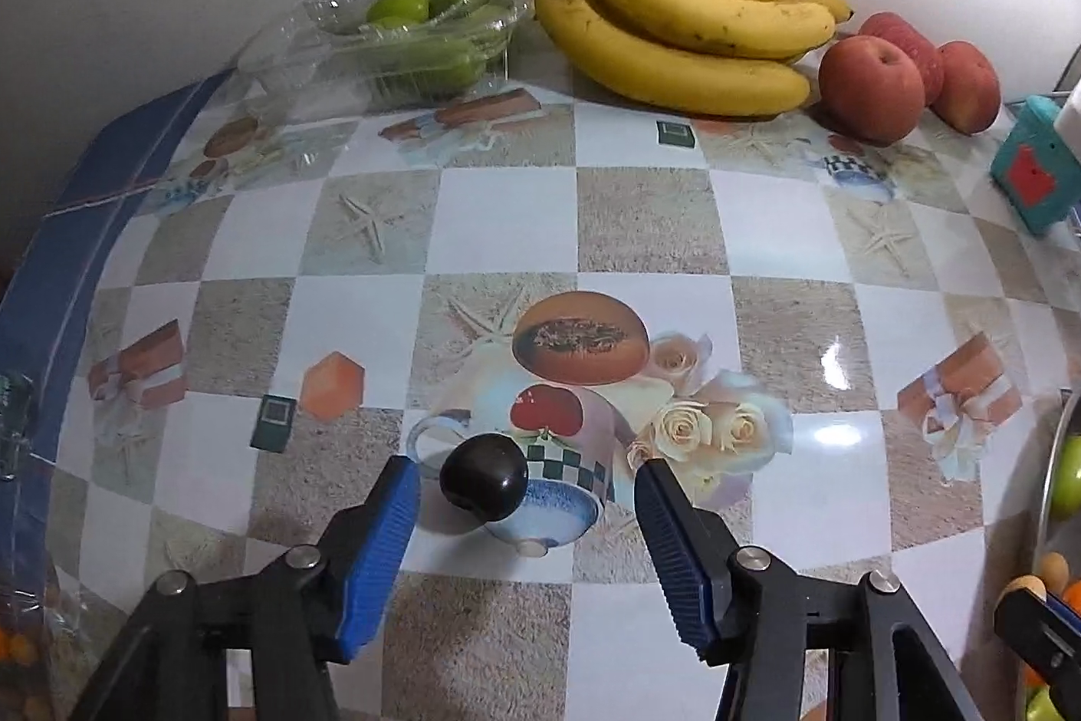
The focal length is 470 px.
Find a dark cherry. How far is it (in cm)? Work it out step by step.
Pixel: (483, 477)
Edges: (450, 452), (524, 497)
Size in pixels = √((524 − 450)² + (497 − 452)²) = 87 px
Actual size ≈ 2.8 cm
Depth = focal length × actual size ÷ size in pixels = 470 × 2.8 ÷ 87 = 15.1 cm
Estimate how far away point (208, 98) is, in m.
0.32
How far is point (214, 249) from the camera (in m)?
0.22
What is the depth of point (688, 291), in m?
0.19
